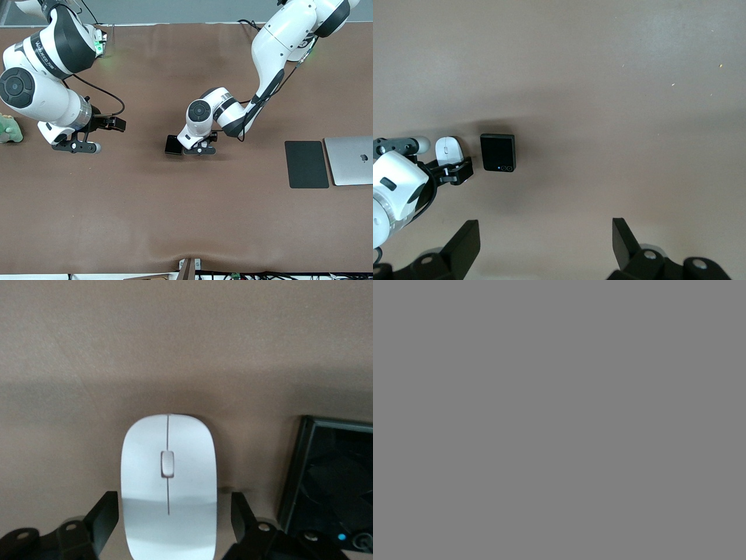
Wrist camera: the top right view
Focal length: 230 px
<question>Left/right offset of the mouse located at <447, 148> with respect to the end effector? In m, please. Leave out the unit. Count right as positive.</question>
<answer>-0.235</answer>
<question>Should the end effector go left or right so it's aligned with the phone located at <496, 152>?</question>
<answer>left</answer>
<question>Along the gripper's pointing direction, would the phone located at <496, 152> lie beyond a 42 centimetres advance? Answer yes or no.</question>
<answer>no</answer>
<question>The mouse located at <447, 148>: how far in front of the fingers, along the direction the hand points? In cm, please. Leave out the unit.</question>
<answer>33.5</answer>
